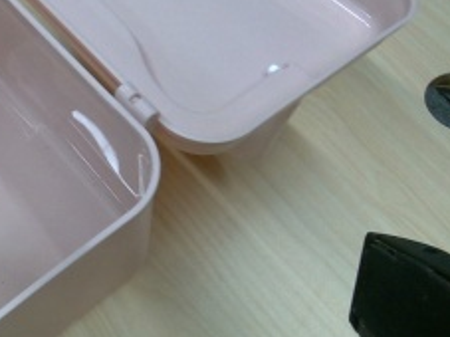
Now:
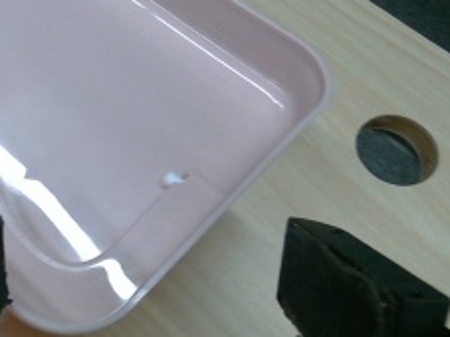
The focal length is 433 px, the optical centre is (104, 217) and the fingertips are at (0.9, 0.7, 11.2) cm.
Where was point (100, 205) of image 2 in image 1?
[214, 81]
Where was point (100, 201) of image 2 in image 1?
[214, 78]
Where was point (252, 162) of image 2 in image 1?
[340, 62]
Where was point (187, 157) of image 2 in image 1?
[285, 54]
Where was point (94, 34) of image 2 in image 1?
out of view
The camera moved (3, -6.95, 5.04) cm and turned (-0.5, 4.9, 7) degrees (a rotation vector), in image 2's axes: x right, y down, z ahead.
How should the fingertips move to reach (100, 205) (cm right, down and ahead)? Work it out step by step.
In image 1: (214, 81)
Lens distortion: small
Without the rotation = (214, 81) rotated by (0.5, -4.9, -7) degrees = (158, 69)
Parallax in y = 69 - 205 = -136 px
Pixels from centre = 69 - 217 = -148 px
Depth = (focal length × move down - pixels from centre × move ahead) / parallax = (433 × (-6.95) - (-148) × 5.04) / (-136) = (-3009.35 - (-745.92)) / (-136) = -2263.43 / (-136) = 16.6 cm
Right of the camera = (x - centre x) × depth / focal length = (100 - 104) × 16.6 / 433 = -0.2 cm
Down from the camera = (y - centre y) × depth / focal length = (205 - 217) × 16.6 / 433 = -0.5 cm
From the fingertips = (right, down, depth) - fingertips = (-0.2, -0.5, 16.6) - (0.9, 0.7, 11.2) = (-1.1, -1.2, 5.4) cm
Would closing now pinch that exact spot? no
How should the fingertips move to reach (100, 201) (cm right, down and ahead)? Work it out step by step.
In image 1: (214, 78)
Lens distortion: small
Without the rotation = (214, 78) rotated by (0.5, -4.9, -7) degrees = (158, 66)
Parallax in y = 66 - 201 = -135 px
Pixels from centre = 66 - 217 = -151 px
Depth = (focal length × move down - pixels from centre × move ahead) / parallax = (433 × (-6.95) - (-151) × 5.04) / (-135) = (-3009.35 - (-761.04)) / (-135) = -2248.31 / (-135) = 16.7 cm
Right of the camera = (x - centre x) × depth / focal length = (100 - 104) × 16.7 / 433 = -0.2 cm
Down from the camera = (y - centre y) × depth / focal length = (201 - 217) × 16.7 / 433 = -0.6 cm
From the fingertips = (right, down, depth) - fingertips = (-0.2, -0.6, 16.7) - (0.9, 0.7, 11.2) = (-1.1, -1.3, 5.5) cm
Would closing now pinch that exact spot? no
